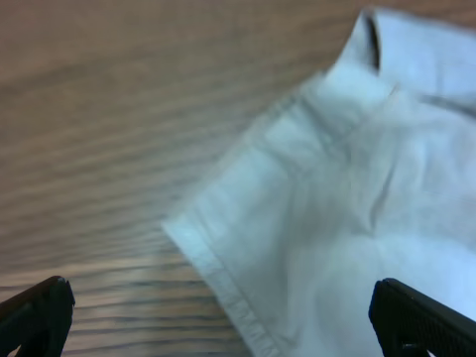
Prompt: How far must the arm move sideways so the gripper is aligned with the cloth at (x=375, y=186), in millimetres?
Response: right by 82 millimetres

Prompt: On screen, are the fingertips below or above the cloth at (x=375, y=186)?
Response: below

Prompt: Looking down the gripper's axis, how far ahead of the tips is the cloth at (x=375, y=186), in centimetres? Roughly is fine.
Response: 8 centimetres

